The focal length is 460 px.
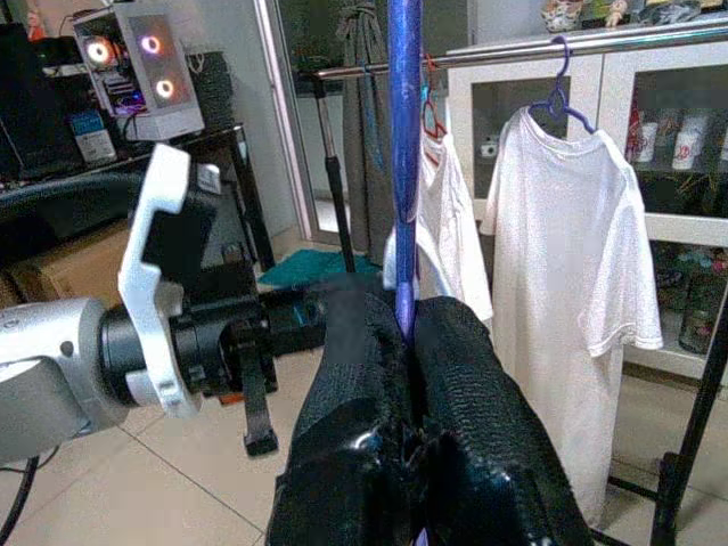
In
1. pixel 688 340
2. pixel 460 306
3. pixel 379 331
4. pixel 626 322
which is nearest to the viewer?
pixel 379 331

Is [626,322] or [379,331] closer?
[379,331]

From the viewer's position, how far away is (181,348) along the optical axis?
198 millimetres

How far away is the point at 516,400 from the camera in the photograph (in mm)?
67

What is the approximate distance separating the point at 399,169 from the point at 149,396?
6.84 inches

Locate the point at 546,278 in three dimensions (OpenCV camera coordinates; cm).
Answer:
(29.8, 0.9, 75.9)

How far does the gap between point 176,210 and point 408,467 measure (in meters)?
0.136

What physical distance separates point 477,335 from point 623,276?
0.597m

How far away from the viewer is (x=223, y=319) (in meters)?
0.205

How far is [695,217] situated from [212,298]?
1.050m

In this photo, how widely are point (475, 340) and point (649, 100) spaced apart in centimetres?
105.5

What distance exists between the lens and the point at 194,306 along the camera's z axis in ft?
0.682

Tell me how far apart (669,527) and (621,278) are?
1.823 ft

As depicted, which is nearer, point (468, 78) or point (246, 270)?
point (246, 270)

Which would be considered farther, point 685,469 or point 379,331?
point 685,469

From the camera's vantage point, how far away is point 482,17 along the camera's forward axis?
1.354m

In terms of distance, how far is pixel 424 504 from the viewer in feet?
0.216

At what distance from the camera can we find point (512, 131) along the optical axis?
75.9 centimetres

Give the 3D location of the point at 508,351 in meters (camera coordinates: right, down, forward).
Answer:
(0.282, 0.154, 0.908)

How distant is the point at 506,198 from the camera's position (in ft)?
2.621

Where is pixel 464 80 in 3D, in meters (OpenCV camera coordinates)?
(0.233, -0.450, 1.072)

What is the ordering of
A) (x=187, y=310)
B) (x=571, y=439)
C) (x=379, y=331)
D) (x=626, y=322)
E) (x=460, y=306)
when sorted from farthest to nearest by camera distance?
(x=571, y=439) > (x=626, y=322) > (x=187, y=310) > (x=460, y=306) > (x=379, y=331)

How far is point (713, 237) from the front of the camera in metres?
0.930
